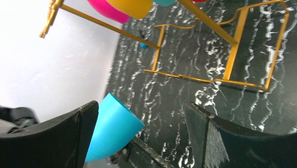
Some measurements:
Operator: Find the depth of the surface at column 178, row 146. Answer in centimeters. Format: JSON
Robot: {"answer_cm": 40.3}
Operator: Quick check: how far is the blue bowl at pixel column 111, row 128 from the surface at column 30, row 137? Answer in centimeters. Format: JSON
Robot: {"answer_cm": 16.2}
Operator: Camera distance of the blue bowl at pixel column 111, row 128? Answer in centimeters. Format: JSON
Robot: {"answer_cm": 21.9}
Operator: the depth at the surface at column 10, row 45? Answer in centimeters. Format: JSON
Robot: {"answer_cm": 61.2}
Operator: What's the distance from my viewpoint to the surface at column 30, row 137? Answer in centimeters. Format: JSON
Robot: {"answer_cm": 6.2}
